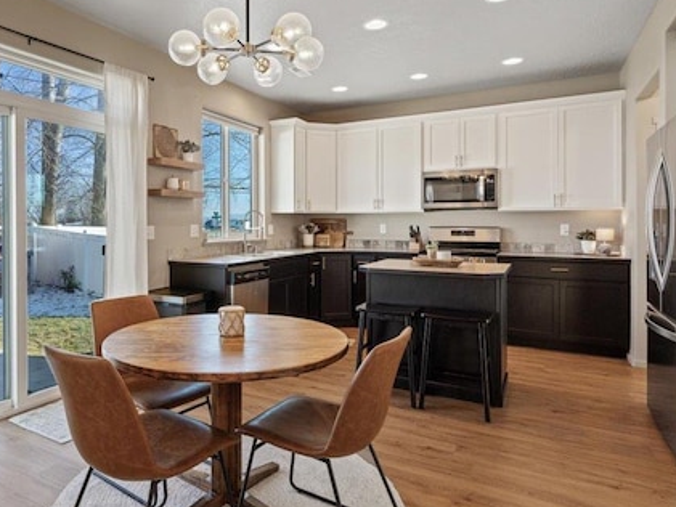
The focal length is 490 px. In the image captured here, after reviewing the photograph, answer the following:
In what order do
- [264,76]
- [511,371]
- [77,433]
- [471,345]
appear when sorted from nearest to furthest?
[77,433] → [264,76] → [471,345] → [511,371]

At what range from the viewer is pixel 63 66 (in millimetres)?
3214

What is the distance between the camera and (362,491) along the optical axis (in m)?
2.37

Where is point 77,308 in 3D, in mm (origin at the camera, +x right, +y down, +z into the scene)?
(-1974, 422, 3519)

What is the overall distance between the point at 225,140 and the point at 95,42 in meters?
1.93

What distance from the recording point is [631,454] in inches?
115

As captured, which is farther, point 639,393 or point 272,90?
point 272,90

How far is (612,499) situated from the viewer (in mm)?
2442

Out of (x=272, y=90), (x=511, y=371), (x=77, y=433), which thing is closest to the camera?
(x=77, y=433)

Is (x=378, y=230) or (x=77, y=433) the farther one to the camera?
(x=378, y=230)

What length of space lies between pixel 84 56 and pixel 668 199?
12.3 feet

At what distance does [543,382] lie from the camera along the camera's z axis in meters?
4.14

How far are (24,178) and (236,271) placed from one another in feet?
5.83

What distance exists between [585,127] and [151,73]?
4157 mm

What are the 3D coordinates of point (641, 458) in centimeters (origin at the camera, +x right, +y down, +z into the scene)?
(158, 108, 289)

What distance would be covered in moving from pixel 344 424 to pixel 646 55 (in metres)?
3.96

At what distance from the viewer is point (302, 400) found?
2204mm

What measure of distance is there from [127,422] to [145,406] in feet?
2.36

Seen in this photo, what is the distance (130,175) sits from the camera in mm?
3551

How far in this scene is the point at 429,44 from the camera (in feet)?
14.0

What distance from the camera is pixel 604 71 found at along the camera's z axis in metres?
5.32

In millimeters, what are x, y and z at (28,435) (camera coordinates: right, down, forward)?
(-1852, 1091, 2750)

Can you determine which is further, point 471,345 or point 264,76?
point 471,345
